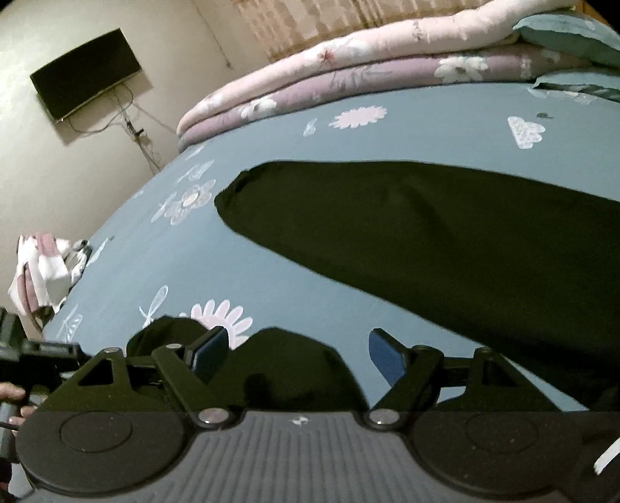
Say the depth of the surface at <438, 62>. Roughly 593 mm
Please report the distance between the lens and the surface at <426, 263>. Roughly 257 mm
How far is the surface at <429, 355> from where the picture was taken? Roughly 88 mm
Is distance camera to the surface at <409, 117> smaller than 300 mm? True or false? False
Figure out the depth difference between the surface at <212, 245> and the closer surface at <82, 397> Roughly 420 mm
What's the range from the camera to the surface at <107, 67>? Roughly 1224 mm
